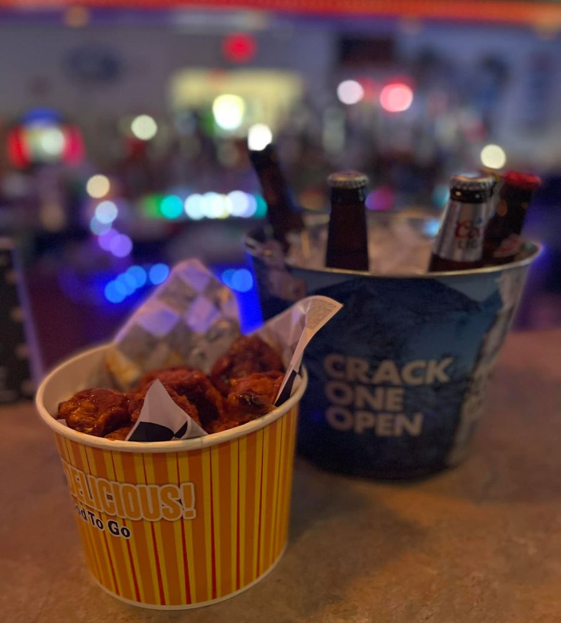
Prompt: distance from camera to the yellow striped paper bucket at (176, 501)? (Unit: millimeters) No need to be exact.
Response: 487mm

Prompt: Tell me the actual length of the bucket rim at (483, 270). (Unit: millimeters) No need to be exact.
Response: 192mm

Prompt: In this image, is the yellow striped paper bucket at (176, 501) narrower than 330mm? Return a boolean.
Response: true

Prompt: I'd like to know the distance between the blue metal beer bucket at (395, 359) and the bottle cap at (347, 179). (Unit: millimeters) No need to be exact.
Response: 129mm

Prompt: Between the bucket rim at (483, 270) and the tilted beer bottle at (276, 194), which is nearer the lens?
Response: the bucket rim

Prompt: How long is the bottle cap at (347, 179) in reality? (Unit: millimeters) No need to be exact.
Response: 28mm

